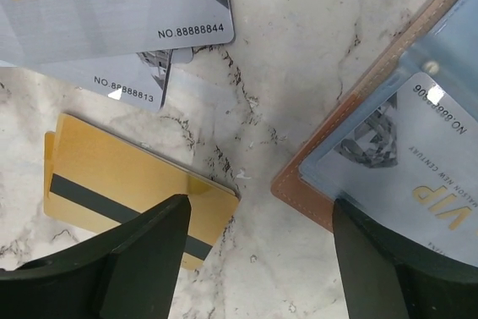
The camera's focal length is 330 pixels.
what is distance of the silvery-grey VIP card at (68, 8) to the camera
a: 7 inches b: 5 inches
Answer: b
